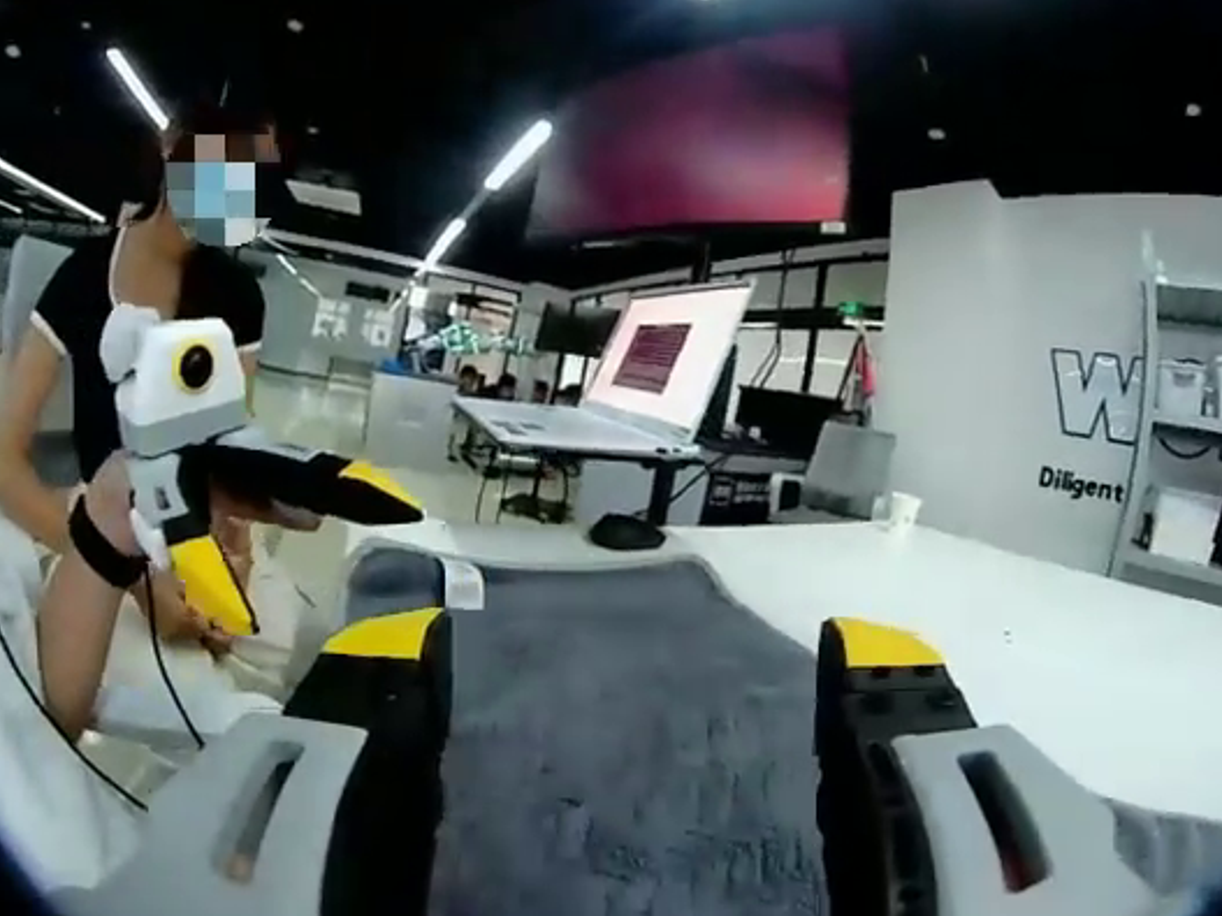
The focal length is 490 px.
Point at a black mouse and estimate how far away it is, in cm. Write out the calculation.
Location: (617, 532)
Endpoints: (587, 532), (662, 532)
Size in the image = 662 - 587 = 75 px
True size ≈ 9.4 cm
Distance = focal length × true size / size in the image = 490 × 9.4 / 75 = 61.4 cm
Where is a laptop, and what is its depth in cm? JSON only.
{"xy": [668, 346], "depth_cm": 74.1}
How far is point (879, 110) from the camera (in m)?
2.02
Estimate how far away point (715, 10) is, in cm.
174.5
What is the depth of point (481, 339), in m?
4.30
